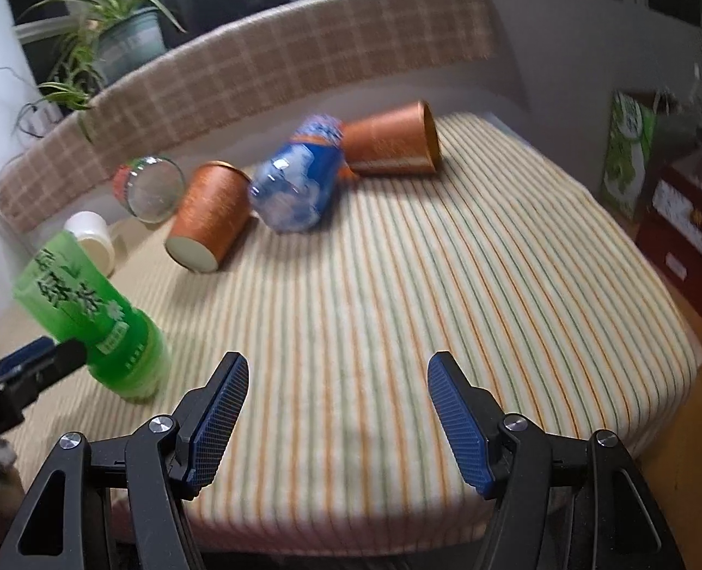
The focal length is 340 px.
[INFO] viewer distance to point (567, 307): 18 centimetres
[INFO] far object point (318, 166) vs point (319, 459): Point (318, 166)
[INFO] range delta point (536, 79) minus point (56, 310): 27 centimetres
